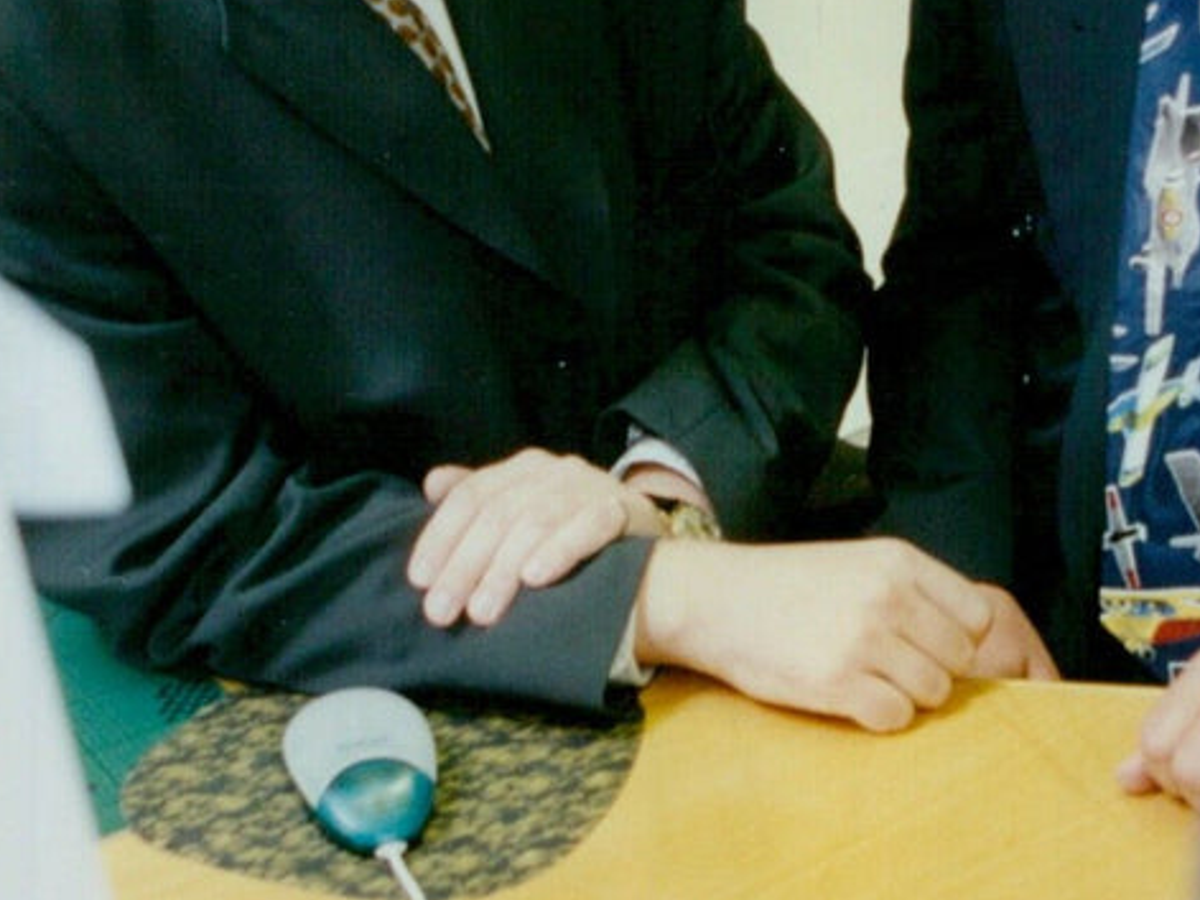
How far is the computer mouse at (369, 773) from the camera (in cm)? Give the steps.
Edge pixels: (359, 688), (360, 855)
Physical size ≈ 6.6 cm
Apparent size = sqrt((360 - 359)^2 + (855 - 688)^2) = 167 px
Focal length ≈ 2100 px
Distance = focal length * physical size / apparent size = 2100 * 6.6 / 167 = 83.0 cm
